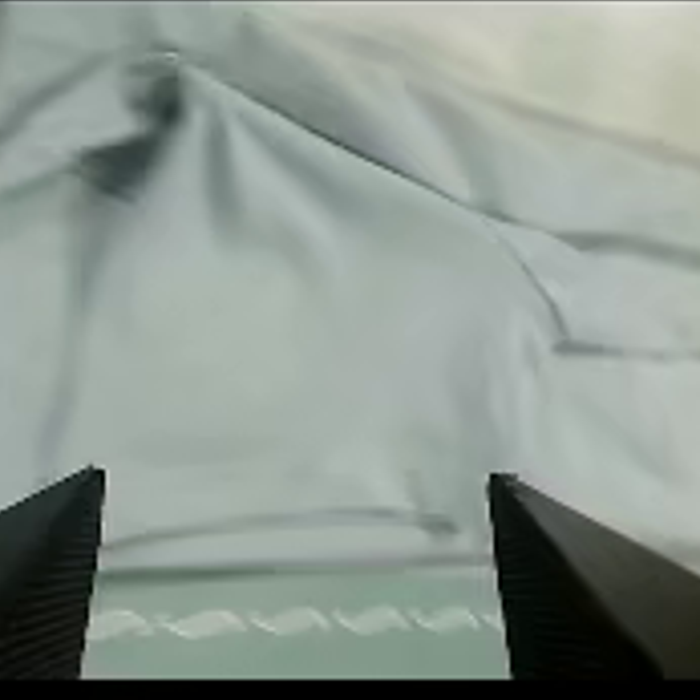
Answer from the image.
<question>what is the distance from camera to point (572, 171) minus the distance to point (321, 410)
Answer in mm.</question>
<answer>54</answer>
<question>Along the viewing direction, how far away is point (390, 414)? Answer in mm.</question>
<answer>368</answer>
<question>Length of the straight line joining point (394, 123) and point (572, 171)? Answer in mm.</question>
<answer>89</answer>
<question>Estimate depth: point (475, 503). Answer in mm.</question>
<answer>391</answer>
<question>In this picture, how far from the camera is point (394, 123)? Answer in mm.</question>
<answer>360</answer>
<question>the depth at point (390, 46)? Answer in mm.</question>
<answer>358</answer>
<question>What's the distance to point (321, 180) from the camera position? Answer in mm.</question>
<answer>346</answer>
